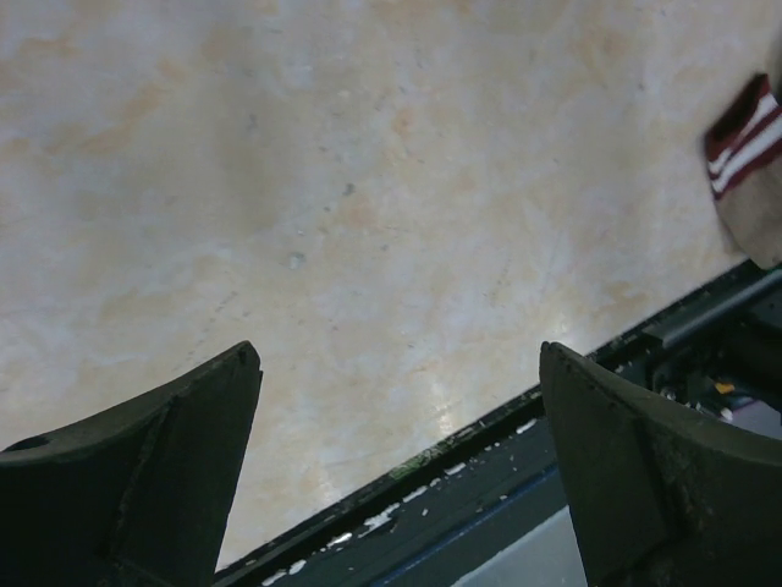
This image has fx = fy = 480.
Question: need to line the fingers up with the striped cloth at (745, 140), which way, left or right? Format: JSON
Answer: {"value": "right"}

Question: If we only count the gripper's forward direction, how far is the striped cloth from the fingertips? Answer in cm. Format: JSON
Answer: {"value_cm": 22.3}

